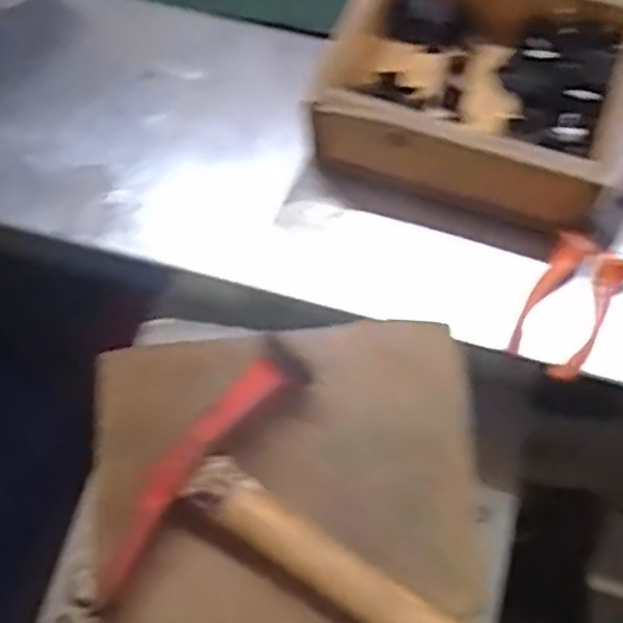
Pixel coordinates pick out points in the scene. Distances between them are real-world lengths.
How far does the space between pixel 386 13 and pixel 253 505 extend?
0.34m

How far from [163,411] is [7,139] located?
246mm

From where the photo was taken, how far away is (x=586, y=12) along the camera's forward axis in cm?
50.1

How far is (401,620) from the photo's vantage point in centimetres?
35.4

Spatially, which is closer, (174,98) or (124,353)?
(124,353)

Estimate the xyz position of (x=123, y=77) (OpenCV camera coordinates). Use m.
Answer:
(-0.127, -0.158, 0.546)

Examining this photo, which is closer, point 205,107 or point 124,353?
point 124,353

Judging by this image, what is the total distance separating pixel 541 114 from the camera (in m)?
0.49

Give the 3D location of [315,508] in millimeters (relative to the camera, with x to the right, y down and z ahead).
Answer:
(2, 96, 393)

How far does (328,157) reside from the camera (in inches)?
19.73

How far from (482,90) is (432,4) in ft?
0.24

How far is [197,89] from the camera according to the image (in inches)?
21.72

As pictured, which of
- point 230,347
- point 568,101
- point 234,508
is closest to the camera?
point 234,508

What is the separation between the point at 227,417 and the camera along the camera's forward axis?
0.38m

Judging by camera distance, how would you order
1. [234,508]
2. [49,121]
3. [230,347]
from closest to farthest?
[234,508] → [230,347] → [49,121]

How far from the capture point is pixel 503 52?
1.695 feet

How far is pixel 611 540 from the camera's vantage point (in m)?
1.09

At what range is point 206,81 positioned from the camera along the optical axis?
552 millimetres

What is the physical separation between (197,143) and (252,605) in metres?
0.32

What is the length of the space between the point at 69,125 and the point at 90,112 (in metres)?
0.02

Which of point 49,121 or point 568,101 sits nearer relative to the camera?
point 568,101

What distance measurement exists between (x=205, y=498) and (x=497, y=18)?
0.36 metres

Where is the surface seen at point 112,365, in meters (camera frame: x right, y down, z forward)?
(-0.104, 0.028, 0.427)
